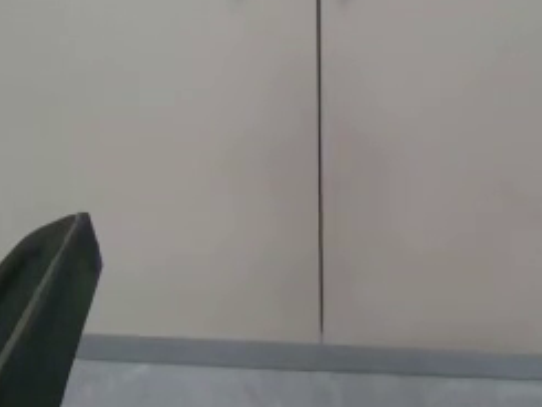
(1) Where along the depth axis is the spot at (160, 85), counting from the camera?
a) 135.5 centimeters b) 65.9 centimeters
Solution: b) 65.9 centimeters
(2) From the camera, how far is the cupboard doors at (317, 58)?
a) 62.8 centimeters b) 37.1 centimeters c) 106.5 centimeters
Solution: a) 62.8 centimeters
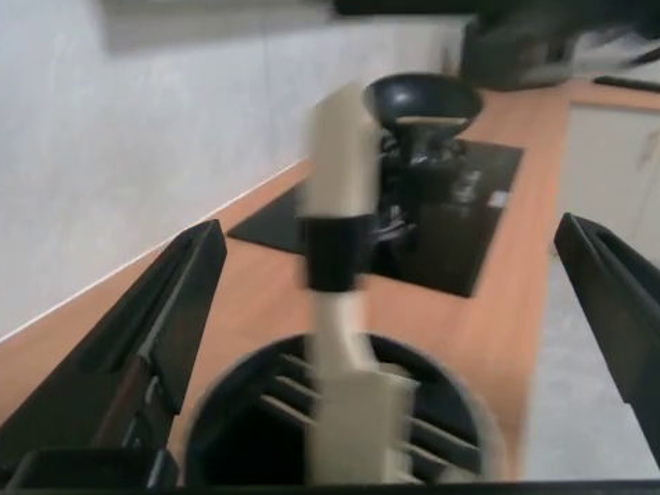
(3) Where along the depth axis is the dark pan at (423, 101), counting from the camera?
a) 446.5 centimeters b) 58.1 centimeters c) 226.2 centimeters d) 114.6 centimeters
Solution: d) 114.6 centimeters
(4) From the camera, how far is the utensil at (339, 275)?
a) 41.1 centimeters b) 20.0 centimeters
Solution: b) 20.0 centimeters
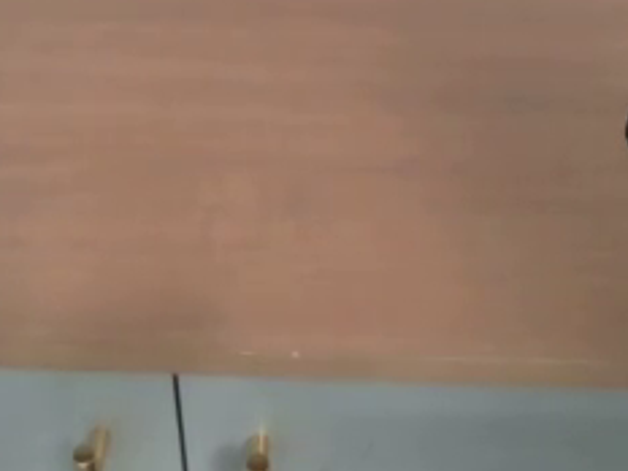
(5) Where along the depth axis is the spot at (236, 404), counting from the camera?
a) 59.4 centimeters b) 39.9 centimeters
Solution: b) 39.9 centimeters
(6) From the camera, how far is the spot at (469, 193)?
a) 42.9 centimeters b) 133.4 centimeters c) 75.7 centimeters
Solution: a) 42.9 centimeters
